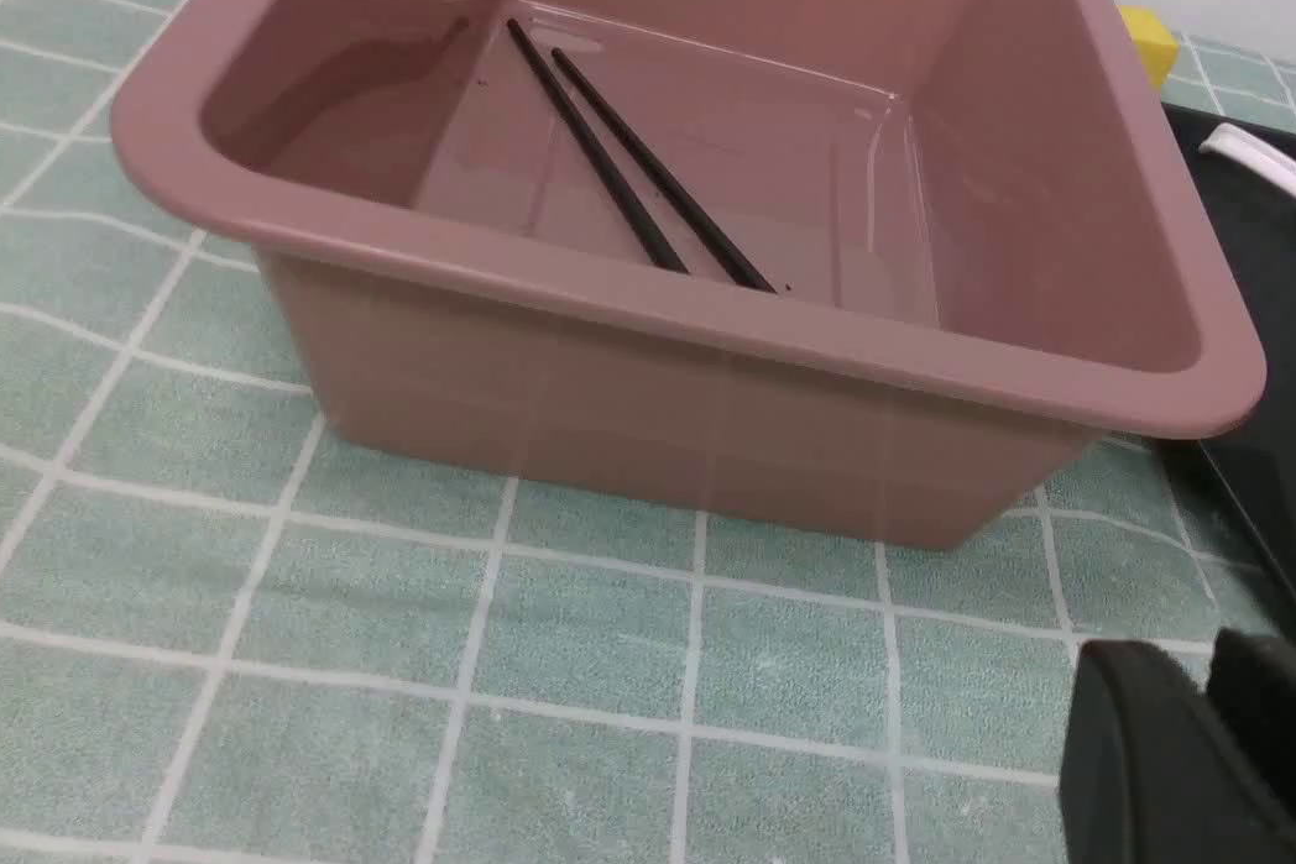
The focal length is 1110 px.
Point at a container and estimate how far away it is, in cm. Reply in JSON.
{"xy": [908, 129], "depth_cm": 44.6}
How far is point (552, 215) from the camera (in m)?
0.35
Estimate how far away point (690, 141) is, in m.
0.40
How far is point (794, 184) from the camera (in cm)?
39.7
